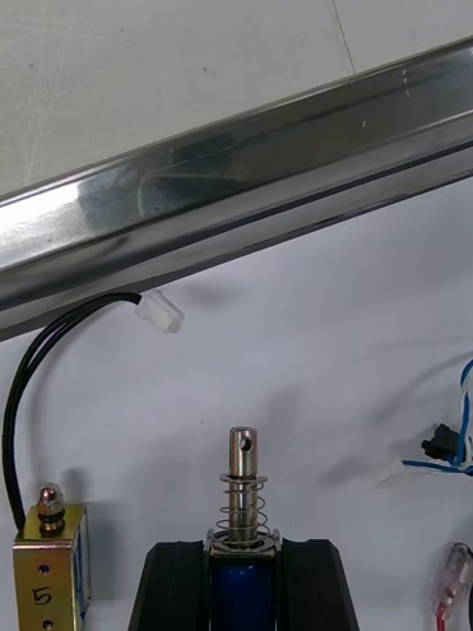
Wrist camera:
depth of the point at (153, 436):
125 mm
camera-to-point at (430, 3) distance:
113 mm
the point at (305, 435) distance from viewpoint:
129 mm
